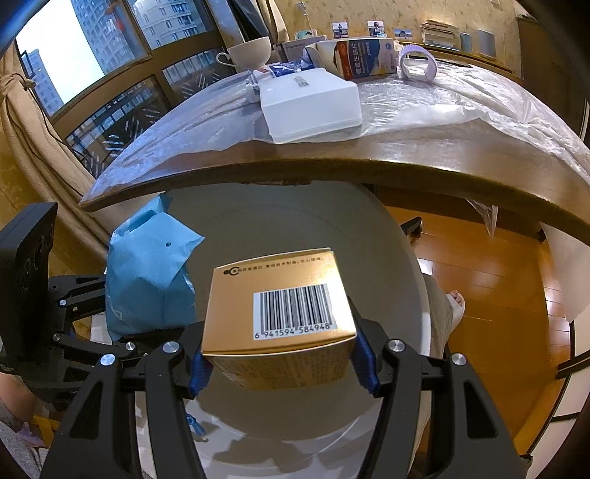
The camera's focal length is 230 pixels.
Relative to the camera, the spot at pixel (184, 341) sits at a depth of 85 millimeters.
Relative to the camera, the spot at pixel (178, 115) sits at a depth of 294 millimeters.
Relative to the camera, the spot at pixel (170, 118) sits at a depth of 307 millimeters.
Relative to the camera, the spot at pixel (195, 342) sits at a depth of 85 millimeters.
Relative to the camera, the spot at pixel (387, 97) sits at a depth of 137 millimeters.
Relative to the camera, the spot at pixel (414, 104) sits at a depth of 121 millimeters.
